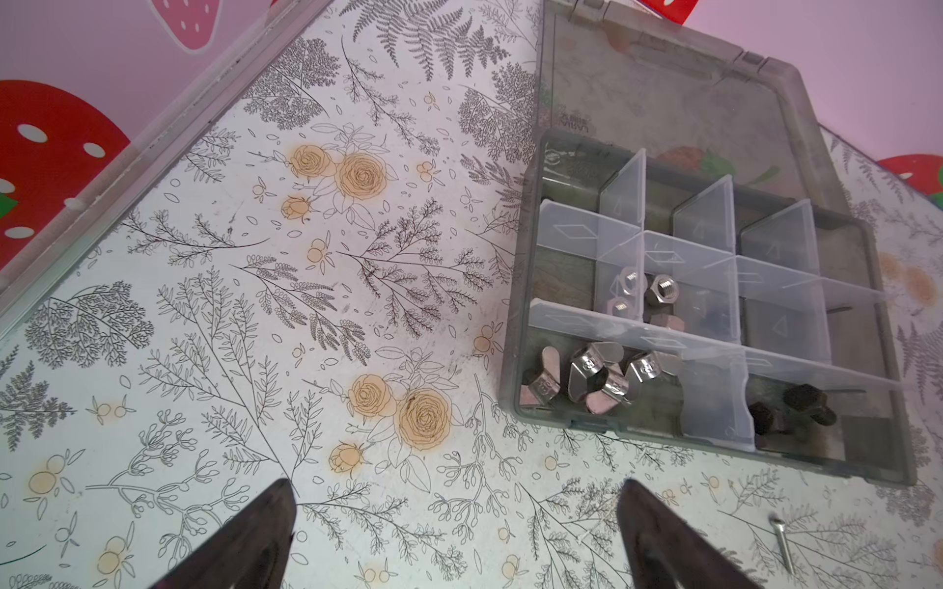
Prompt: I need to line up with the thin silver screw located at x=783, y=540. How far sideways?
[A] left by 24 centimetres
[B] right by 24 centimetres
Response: B

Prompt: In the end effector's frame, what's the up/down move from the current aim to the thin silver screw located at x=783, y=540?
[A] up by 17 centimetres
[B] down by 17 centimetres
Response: B

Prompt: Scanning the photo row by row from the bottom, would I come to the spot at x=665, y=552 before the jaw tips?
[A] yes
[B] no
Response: A

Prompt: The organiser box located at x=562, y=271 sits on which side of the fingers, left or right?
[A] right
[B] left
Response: A

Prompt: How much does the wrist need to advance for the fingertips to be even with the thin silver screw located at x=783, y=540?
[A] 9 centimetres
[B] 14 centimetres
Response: A

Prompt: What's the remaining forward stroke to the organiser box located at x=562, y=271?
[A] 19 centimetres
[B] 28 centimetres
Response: A

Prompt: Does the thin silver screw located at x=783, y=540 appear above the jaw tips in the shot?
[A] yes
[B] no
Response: B

